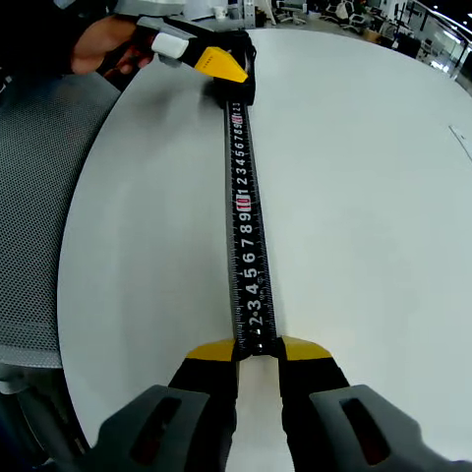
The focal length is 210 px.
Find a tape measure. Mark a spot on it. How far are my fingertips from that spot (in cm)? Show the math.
Where the fingertips would meet: at (258, 337), depth ≈ 12.5 cm
Tape measure: at (250, 277), depth ≈ 12.3 cm
Ahead = object depth − fingertip depth = 12.3 − 12.5 = -0.2 cm
Right of the fingertips ≈ -0.5 cm
Down from the fingertips ≈ -4.1 cm
Distance = √(ahead² + right² + down²) = √((-0.2)² + (-0.5)² + (-4.1)²) = 4.1 cm
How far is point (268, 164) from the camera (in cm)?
17.0
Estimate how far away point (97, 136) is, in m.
0.212
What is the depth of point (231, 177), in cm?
14.6
